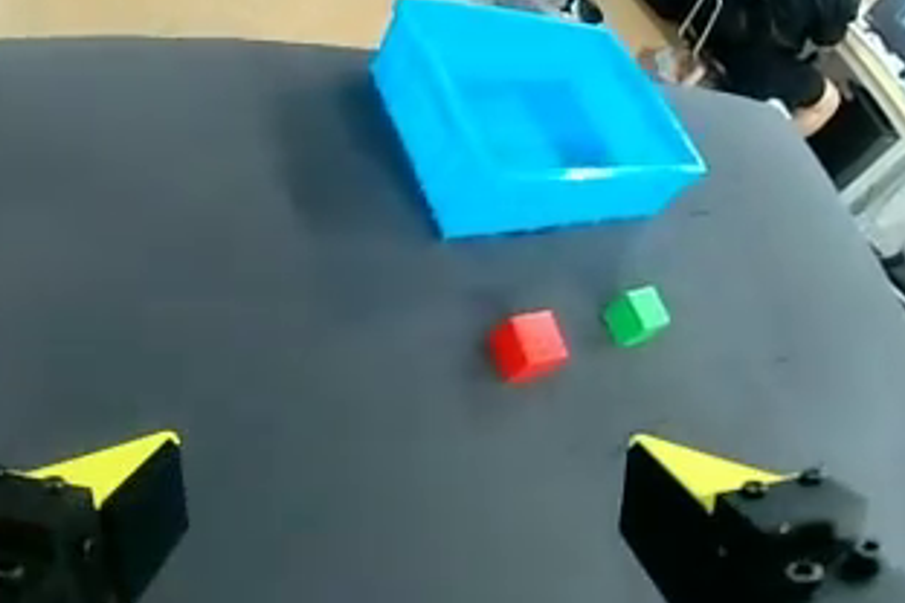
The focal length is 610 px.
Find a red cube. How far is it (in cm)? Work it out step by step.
Pixel: (526, 346)
Edges: (493, 358), (558, 333)
Size in the image = sqrt((558 - 493)**2 + (358 - 333)**2) = 70 px
True size ~ 4.0 cm
Distance = focal length * true size / size in the image = 610 * 4.0 / 70 = 34.9 cm
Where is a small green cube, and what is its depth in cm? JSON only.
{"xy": [636, 317], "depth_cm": 38.0}
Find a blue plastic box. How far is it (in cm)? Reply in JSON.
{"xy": [532, 123], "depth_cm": 49.8}
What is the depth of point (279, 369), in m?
0.293
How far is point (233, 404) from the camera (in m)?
0.272
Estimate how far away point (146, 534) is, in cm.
8.8
